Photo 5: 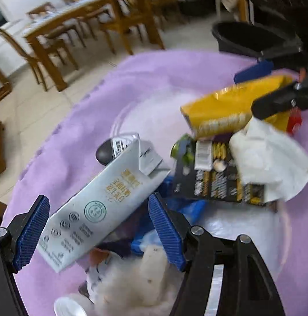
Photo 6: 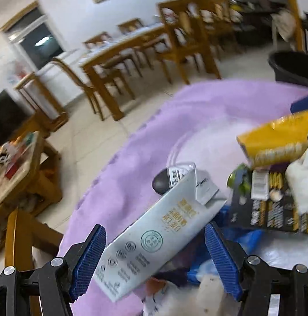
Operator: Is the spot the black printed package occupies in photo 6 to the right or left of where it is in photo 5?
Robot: Right.
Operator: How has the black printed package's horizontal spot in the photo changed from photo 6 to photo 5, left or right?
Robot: Left.
